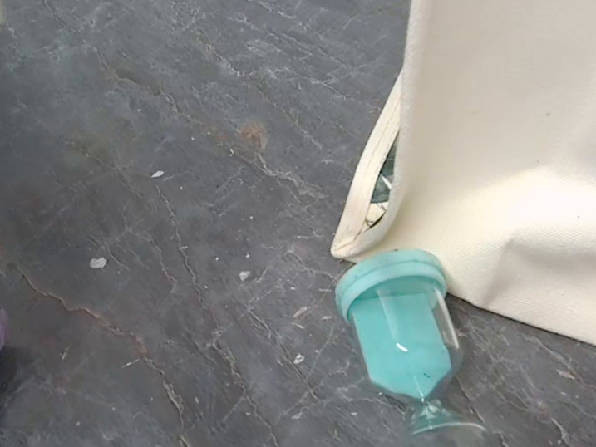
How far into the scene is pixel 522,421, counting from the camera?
22.5 cm
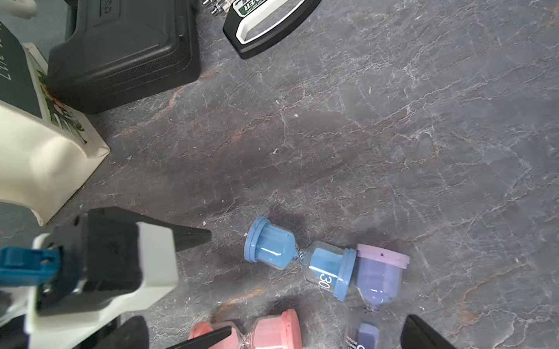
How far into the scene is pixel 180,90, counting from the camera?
36.4 cm
